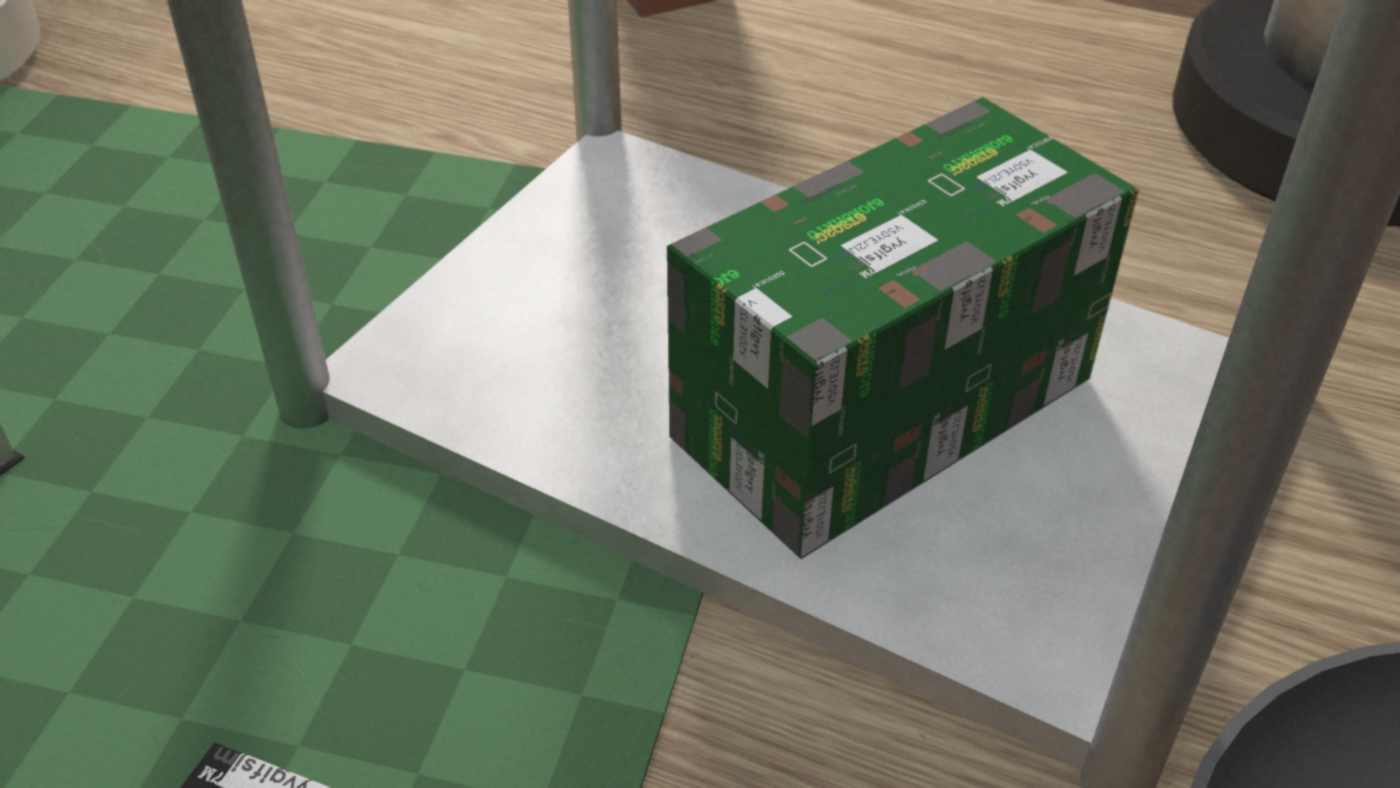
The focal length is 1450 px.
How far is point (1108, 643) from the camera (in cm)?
38.8
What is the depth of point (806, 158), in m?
0.576
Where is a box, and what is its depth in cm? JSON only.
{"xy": [889, 317], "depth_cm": 36.9}
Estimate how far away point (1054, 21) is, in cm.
65.6
